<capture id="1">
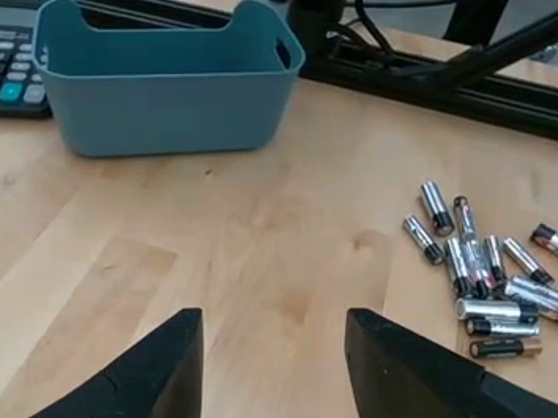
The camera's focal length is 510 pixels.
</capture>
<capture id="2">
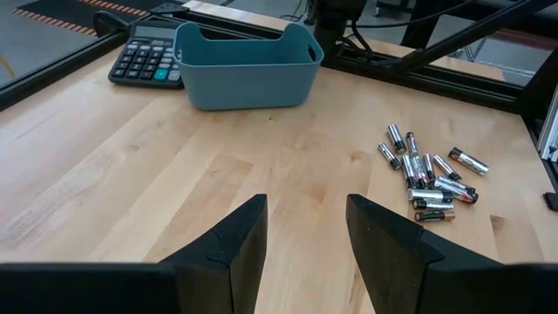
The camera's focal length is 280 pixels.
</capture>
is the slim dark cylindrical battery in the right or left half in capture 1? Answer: right
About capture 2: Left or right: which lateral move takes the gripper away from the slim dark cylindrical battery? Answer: left
